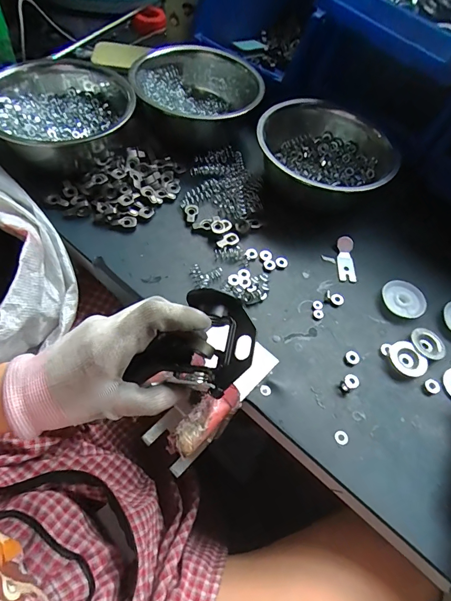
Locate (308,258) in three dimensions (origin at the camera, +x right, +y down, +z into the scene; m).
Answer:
(0.103, -0.052, 0.452)

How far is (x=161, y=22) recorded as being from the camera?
61.4 cm

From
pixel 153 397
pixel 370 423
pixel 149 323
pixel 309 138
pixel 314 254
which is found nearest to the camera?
pixel 149 323

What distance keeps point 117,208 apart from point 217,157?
0.531ft

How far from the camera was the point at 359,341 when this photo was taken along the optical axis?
0.396 metres

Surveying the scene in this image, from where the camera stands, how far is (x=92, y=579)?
31.3 centimetres

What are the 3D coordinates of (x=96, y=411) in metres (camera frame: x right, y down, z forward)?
(-0.089, 0.076, 0.251)

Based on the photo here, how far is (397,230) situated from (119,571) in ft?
1.682

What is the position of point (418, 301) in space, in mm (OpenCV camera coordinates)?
(223, 2, 422)

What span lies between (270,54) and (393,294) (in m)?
0.471

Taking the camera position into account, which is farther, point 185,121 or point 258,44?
point 258,44

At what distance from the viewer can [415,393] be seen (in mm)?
376

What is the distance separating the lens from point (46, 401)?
0.242 m

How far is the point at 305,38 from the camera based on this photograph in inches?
18.73

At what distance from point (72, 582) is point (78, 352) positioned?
0.214 meters

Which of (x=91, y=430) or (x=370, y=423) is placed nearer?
(x=370, y=423)

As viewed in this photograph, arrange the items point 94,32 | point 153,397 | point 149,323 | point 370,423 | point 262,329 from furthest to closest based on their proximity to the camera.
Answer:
point 94,32 > point 262,329 > point 370,423 > point 153,397 > point 149,323

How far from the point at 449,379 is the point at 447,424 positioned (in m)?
0.050

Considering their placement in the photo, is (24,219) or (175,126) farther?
(175,126)

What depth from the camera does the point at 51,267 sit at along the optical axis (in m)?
0.425

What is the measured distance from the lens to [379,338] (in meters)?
0.401

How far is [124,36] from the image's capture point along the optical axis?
62.3 cm

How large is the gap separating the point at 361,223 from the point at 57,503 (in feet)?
1.555
